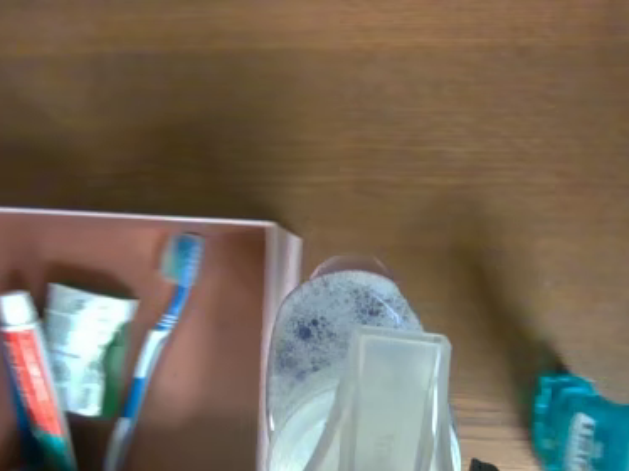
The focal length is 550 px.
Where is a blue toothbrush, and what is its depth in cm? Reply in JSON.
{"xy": [180, 261], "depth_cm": 38.6}
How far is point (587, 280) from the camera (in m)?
0.372
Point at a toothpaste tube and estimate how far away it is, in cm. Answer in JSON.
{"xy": [21, 327], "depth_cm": 33.9}
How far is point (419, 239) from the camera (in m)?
0.382
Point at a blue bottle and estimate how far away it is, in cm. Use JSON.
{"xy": [606, 444], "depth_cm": 26.1}
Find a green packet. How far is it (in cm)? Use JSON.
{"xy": [88, 317], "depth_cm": 36.7}
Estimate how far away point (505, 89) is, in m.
0.375
